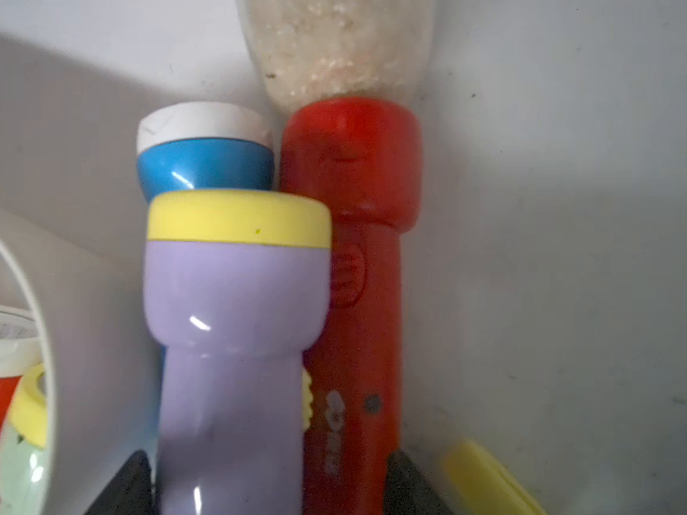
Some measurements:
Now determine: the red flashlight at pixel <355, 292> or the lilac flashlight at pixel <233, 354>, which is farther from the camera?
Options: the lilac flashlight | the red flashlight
the red flashlight

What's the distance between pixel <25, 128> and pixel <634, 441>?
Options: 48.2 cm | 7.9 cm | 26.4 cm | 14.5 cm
26.4 cm

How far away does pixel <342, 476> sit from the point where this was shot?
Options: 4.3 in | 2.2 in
4.3 in

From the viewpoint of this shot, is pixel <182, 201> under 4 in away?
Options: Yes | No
Yes

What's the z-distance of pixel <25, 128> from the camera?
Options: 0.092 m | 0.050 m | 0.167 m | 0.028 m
0.167 m

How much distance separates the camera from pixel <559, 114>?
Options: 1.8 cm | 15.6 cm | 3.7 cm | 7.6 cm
15.6 cm

